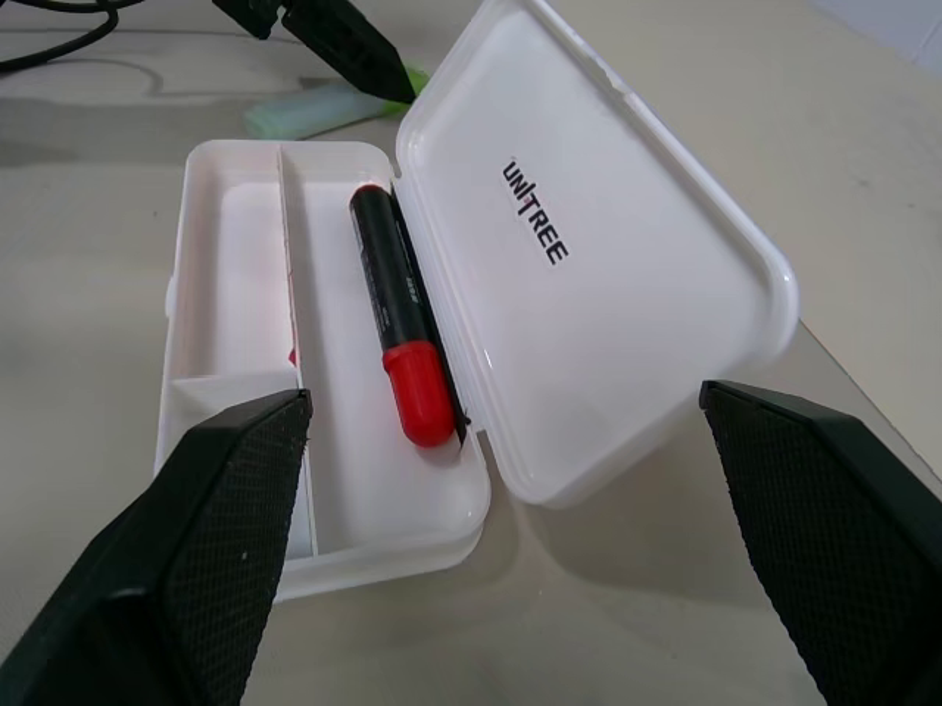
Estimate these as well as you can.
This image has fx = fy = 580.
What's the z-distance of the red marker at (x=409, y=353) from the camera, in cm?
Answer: 18.9
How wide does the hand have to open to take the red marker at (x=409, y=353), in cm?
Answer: 1.6
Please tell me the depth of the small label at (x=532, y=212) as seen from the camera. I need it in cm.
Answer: 18.9
